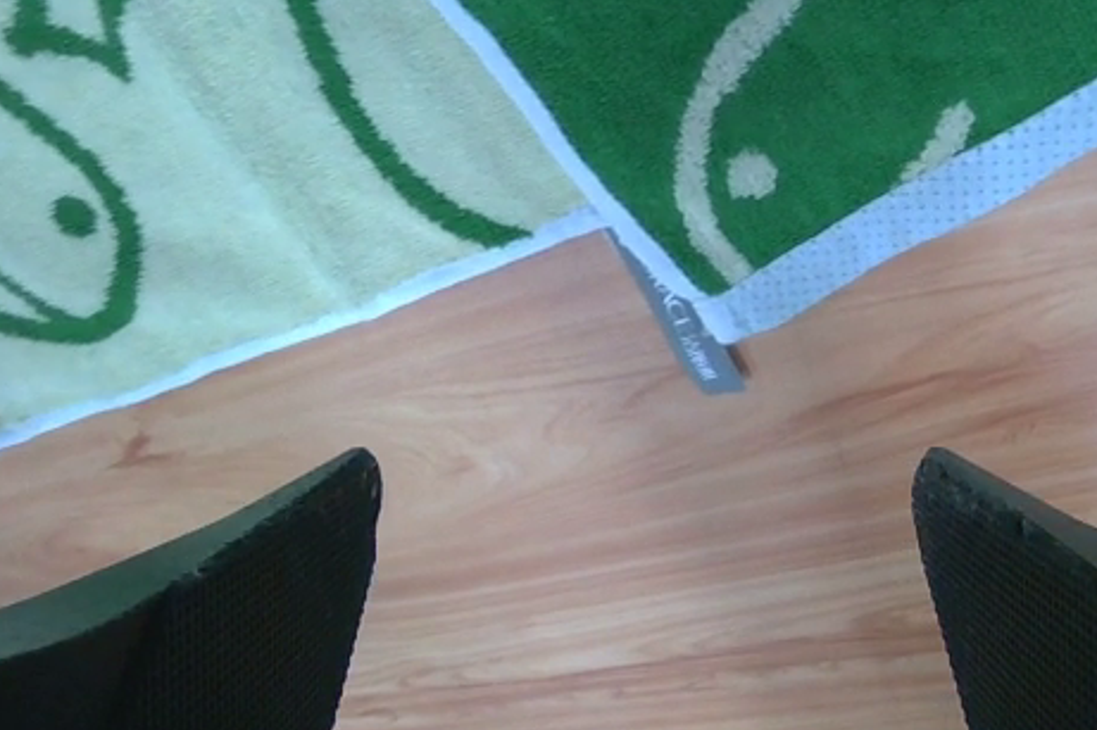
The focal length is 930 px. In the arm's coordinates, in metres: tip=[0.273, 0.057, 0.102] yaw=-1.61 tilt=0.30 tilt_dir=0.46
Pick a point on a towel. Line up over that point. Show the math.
Towel: at (201, 139)
Spot straight below the gripper: (701, 240)
Offset right in the picture: about -0.122 m
Offset up in the picture: about 0.018 m
Picture right, in the arm's axes = (cos(yaw), sin(yaw)) = (cos(-1.61), sin(-1.61)) = (-0.039, -0.999)
Picture up, in the arm's axes = (-sin(yaw), cos(yaw)) = (0.999, -0.039)
Move = offset right * picture right + offset up * picture up = -0.122 * (-0.039, -0.999) + 0.018 * (0.999, -0.039) = (0.023, 0.121) m
Target = tip + move = (0.273, 0.057) + (0.023, 0.121) = (0.296, 0.178) m
Length of the move = sqrt(0.023^2 + 0.121^2) = 0.123 m
Lined up before the move (within 0.02 m)? 0.123 >= 0.02, so no
